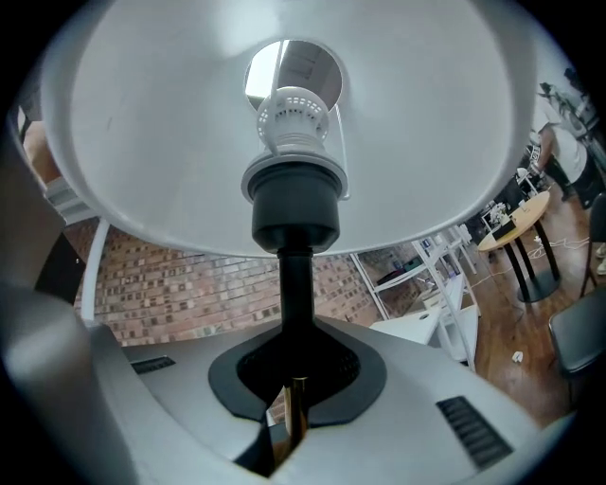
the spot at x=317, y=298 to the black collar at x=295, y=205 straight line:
124.4 centimetres.
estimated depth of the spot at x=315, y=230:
7.6 centimetres.
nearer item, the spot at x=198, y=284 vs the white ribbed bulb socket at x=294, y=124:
The white ribbed bulb socket at x=294, y=124.
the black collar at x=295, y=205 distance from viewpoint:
7.3 centimetres.
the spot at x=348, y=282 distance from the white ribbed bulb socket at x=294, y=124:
149.9 centimetres.
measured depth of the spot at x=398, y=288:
165.2 centimetres.
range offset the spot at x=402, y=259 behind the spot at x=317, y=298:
85.1 centimetres.
